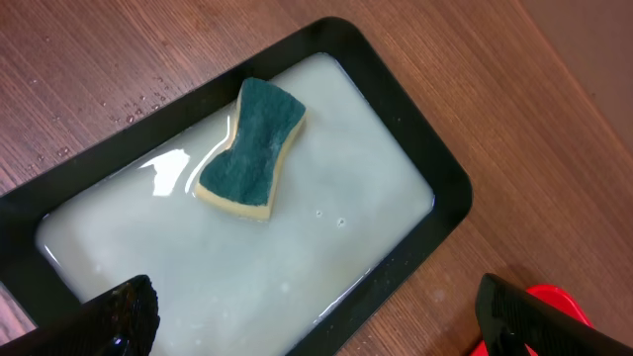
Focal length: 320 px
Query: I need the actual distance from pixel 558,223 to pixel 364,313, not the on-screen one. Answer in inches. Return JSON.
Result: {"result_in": 10}
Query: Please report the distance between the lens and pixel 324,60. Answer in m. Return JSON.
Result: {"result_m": 0.28}
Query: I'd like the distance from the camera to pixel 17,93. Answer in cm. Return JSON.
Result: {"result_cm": 21}
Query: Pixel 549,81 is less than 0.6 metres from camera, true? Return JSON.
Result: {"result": true}
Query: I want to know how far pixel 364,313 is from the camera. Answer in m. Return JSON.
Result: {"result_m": 0.22}
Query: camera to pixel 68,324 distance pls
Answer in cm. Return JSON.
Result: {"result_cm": 6}
